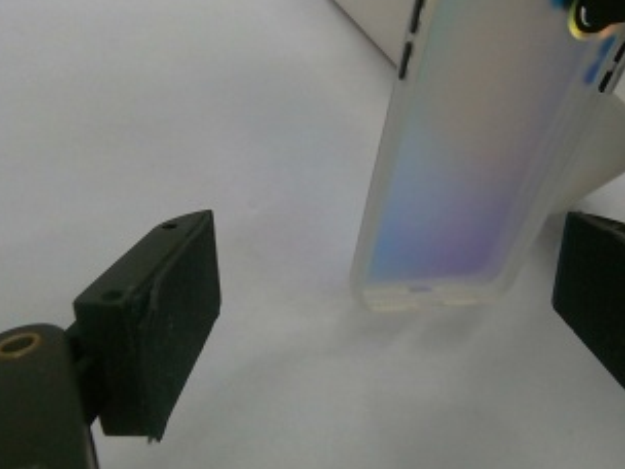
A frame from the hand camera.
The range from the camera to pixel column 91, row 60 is 23 cm.
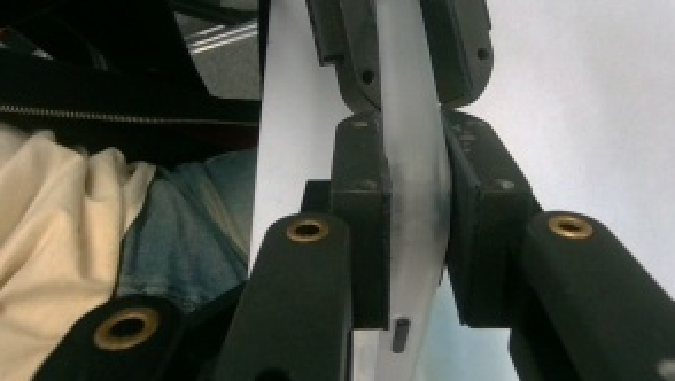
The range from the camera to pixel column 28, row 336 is 28 cm.
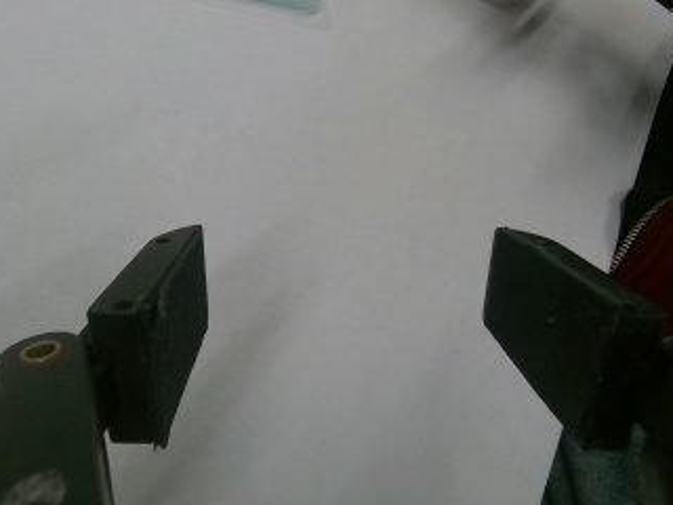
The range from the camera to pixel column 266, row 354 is 16 cm.
